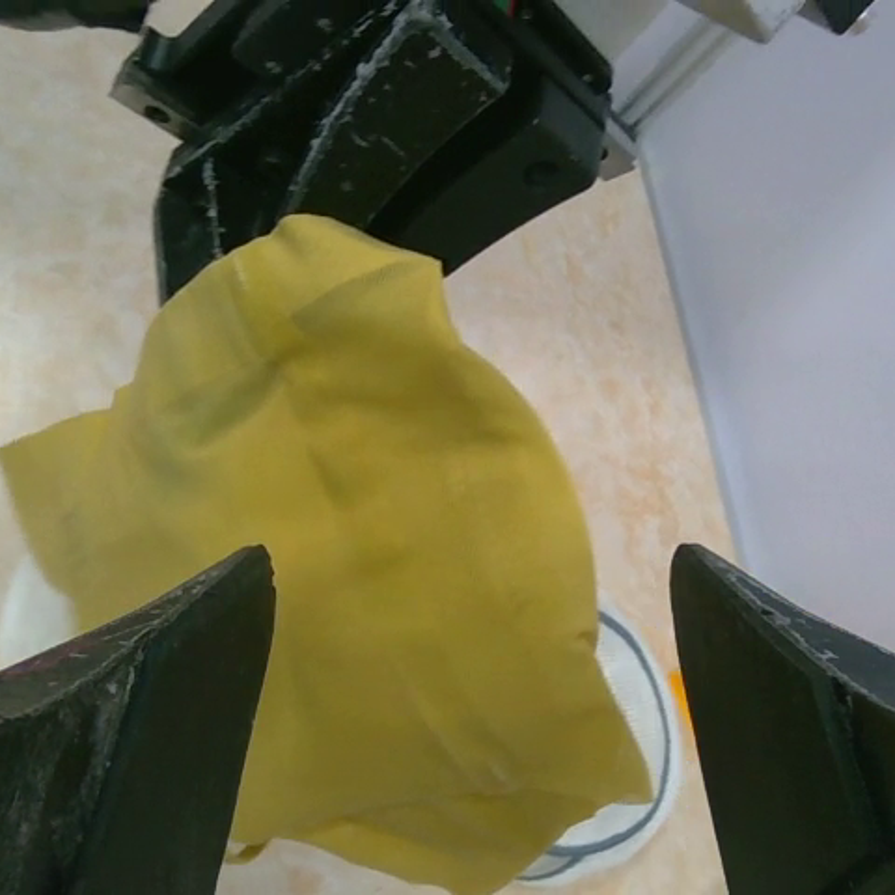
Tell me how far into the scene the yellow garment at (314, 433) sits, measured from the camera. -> 6.2 in.
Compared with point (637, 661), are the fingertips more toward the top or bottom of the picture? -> Top.
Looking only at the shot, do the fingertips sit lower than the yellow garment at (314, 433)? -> Yes.
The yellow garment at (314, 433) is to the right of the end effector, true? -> No.
